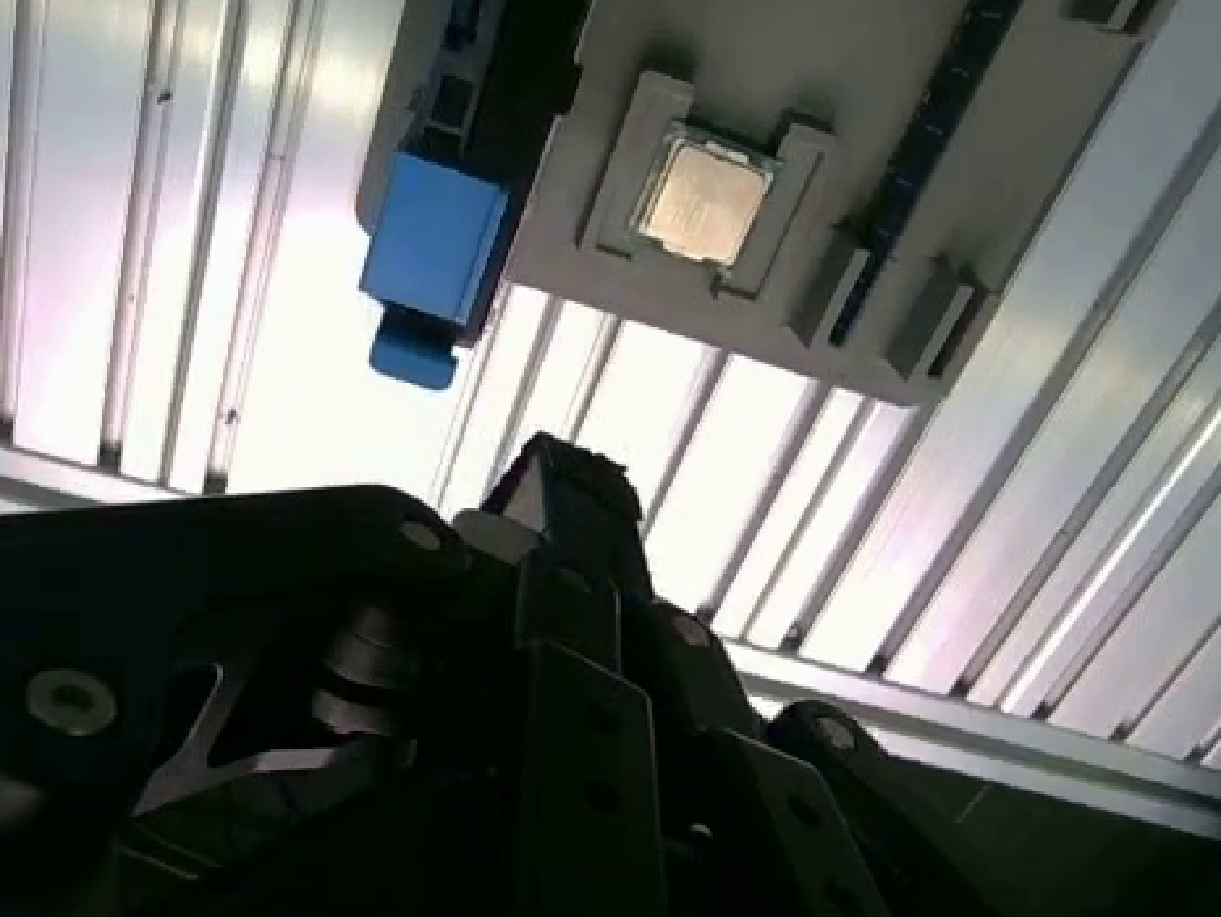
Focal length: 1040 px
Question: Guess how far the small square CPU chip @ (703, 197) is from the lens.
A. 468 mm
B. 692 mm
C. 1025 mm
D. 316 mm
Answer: D

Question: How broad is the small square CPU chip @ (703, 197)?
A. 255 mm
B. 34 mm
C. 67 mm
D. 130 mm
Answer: B

